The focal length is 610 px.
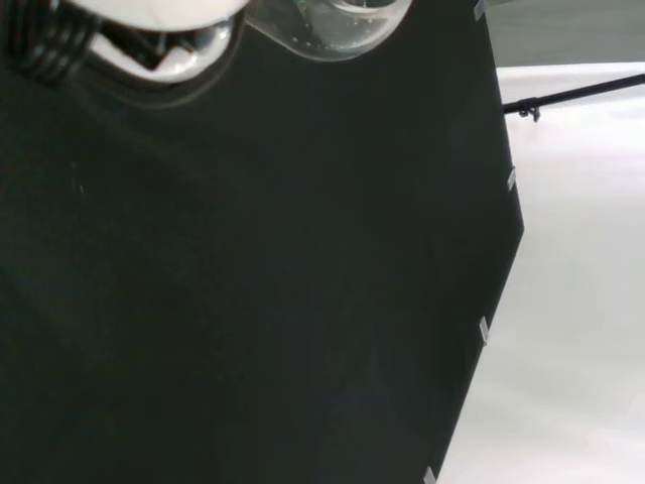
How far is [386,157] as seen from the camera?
62.8 cm

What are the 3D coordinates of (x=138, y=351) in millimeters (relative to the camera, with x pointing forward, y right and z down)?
(371, -112, 65)

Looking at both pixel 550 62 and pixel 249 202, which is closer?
pixel 249 202

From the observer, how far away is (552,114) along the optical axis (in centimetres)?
125.0

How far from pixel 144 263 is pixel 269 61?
18.8 centimetres

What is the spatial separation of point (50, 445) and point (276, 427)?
19.8cm

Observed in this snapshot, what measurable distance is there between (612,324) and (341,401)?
0.47 m

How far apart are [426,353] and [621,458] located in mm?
250

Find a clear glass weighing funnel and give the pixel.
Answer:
(333,19)

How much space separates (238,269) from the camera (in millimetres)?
443

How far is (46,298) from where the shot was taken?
1.048 ft

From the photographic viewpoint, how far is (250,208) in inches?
17.76

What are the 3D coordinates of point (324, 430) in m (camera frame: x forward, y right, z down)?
(0.546, -0.001, 0.166)

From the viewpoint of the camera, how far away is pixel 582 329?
2.814 ft

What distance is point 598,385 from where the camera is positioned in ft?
2.59

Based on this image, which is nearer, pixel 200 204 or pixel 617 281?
pixel 200 204

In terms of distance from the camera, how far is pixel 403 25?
0.65 metres
